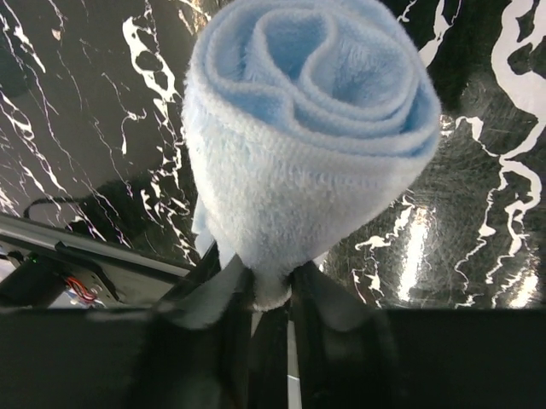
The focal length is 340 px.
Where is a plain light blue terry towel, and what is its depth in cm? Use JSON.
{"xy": [311, 106], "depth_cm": 8.3}
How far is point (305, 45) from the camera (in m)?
0.092
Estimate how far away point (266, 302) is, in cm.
12.8
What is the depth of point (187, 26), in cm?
15.5
